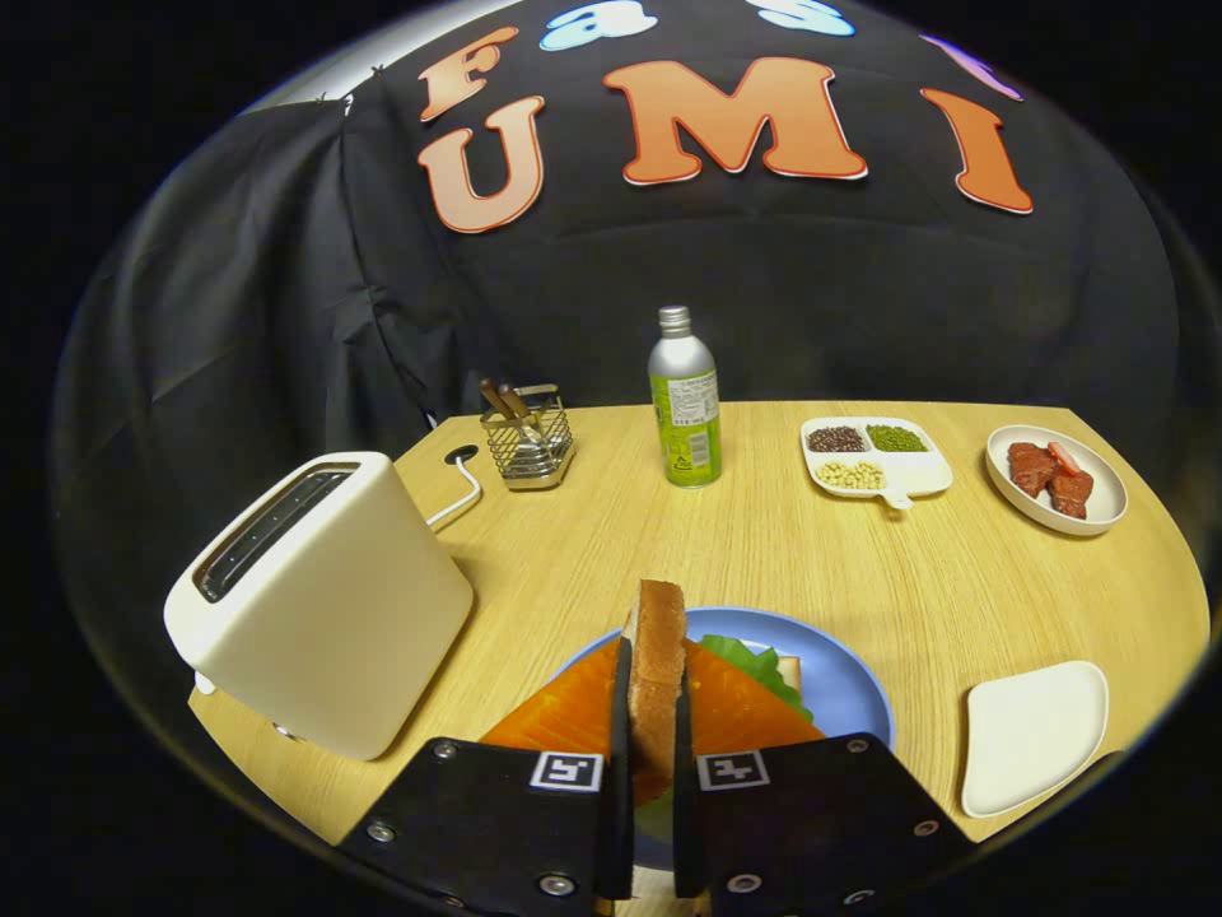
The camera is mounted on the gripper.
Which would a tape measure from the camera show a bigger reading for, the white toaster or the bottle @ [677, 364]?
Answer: the bottle
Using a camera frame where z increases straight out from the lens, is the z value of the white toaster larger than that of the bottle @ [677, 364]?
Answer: no
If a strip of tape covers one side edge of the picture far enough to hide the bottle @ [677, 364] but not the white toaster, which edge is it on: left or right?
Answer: right
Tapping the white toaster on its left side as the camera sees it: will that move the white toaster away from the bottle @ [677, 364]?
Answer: no
